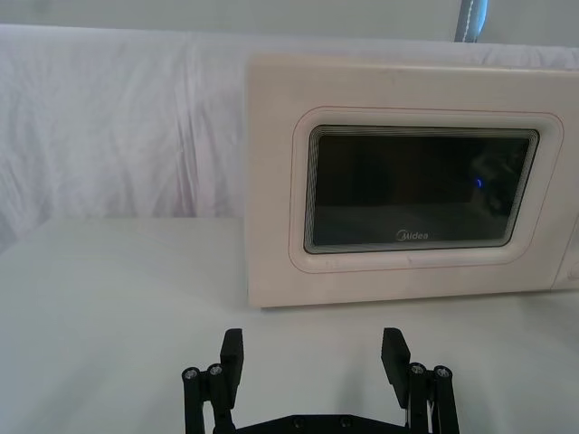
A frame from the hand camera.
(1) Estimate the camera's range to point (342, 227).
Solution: The depth is 14 inches.
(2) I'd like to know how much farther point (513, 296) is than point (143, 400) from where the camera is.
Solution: 5 inches, approximately.
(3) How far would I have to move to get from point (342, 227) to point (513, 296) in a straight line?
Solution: I get 9 inches.
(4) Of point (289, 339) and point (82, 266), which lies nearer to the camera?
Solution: Going with point (289, 339).
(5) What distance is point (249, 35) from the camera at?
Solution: Close to 24 inches.
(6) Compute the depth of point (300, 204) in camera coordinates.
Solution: 13 inches from the camera.
